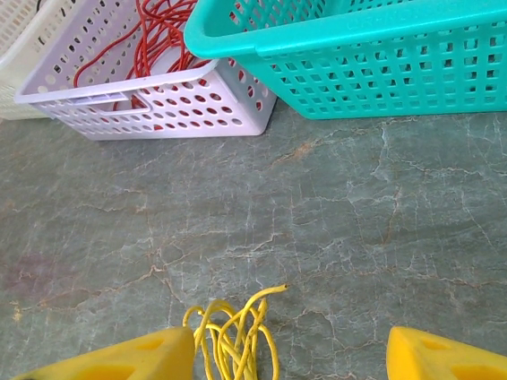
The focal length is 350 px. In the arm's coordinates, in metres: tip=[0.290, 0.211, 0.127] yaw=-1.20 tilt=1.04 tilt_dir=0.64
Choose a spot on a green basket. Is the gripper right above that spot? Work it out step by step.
Green basket: at (339, 58)
Where the gripper would land: (378, 378)
Gap right in the picture ≈ 0.014 m (measured parallel to the ground, though from here the point appears left of the landing spot)
Gap up in the picture ≈ 0.152 m
Picture right, in the arm's axes = (cos(yaw), sin(yaw)) = (cos(-1.20), sin(-1.20)) = (0.362, -0.932)
Picture up, in the arm's axes = (-sin(yaw), cos(yaw)) = (0.932, 0.362)
Move = gap right × picture right + gap up × picture up = 0.014 × (0.362, -0.932) + 0.152 × (0.932, 0.362) = (0.147, 0.042) m
Target = tip + move = (0.290, 0.211) + (0.147, 0.042) = (0.437, 0.253) m
Length of the move = √(0.147² + 0.042²) = 0.153 m
Lined up (within 0.02 m)? 0.153 ≥ 0.02, so no
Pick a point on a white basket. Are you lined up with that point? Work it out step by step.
White basket: at (213, 99)
Where the gripper would land: (378, 378)
Gap right in the picture ≈ -0.086 m
Gap up in the picture ≈ 0.186 m
Picture right, in the arm's axes = (cos(yaw), sin(yaw)) = (cos(-1.20), sin(-1.20)) = (0.362, -0.932)
Picture up, in the arm's axes = (-sin(yaw), cos(yaw)) = (0.932, 0.362)
Move = gap right × picture right + gap up × picture up = -0.086 × (0.362, -0.932) + 0.186 × (0.932, 0.362) = (0.142, 0.147) m
Target = tip + move = (0.290, 0.211) + (0.142, 0.147) = (0.432, 0.358) m
Length of the move = √(0.142² + 0.147²) = 0.204 m
Lined up (within 0.02 m)? 0.204 ≥ 0.02, so no
